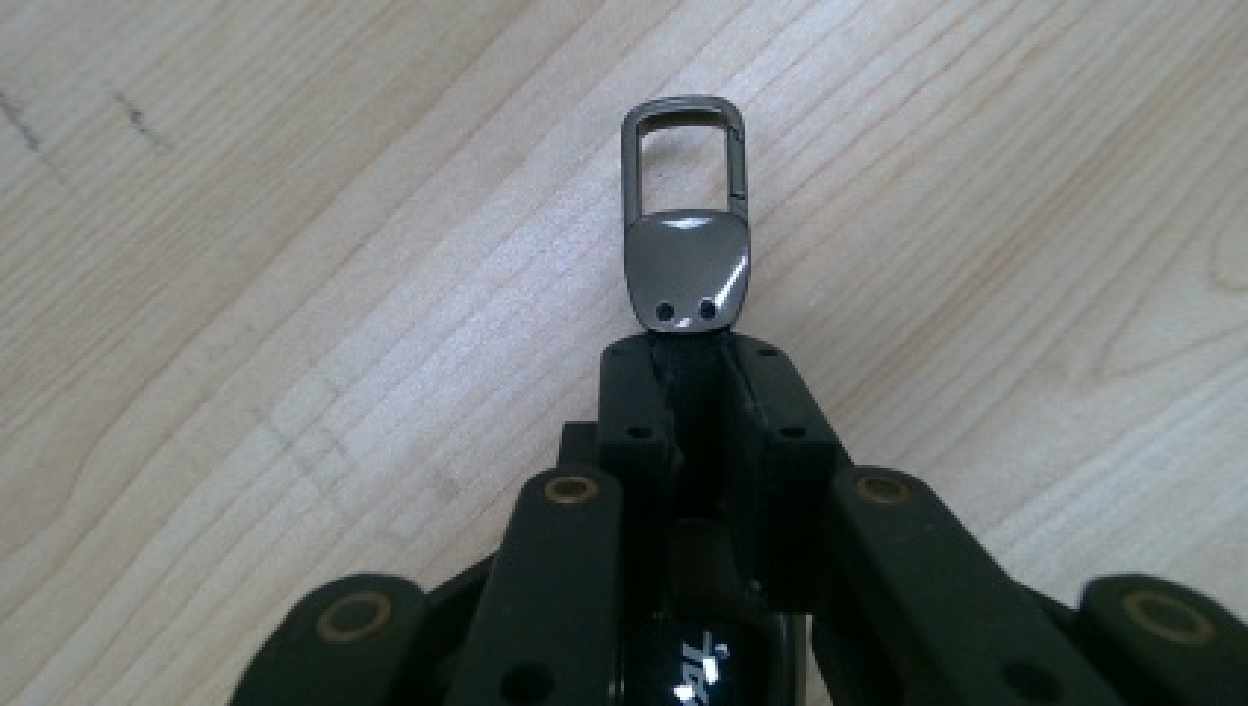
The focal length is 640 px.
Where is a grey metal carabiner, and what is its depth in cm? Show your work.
Pixel: (687, 242)
Endpoints: (682, 98), (689, 330)
Span in the image = sqrt((689 - 682)^2 + (330 - 98)^2) = 232 px
Actual span ≈ 3.3 cm
Distance = focal length * actual span / span in the image = 640 * 3.3 / 232 = 9.1 cm
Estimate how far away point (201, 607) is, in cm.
13.7
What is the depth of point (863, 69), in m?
0.124
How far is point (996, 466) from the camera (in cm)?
12.8
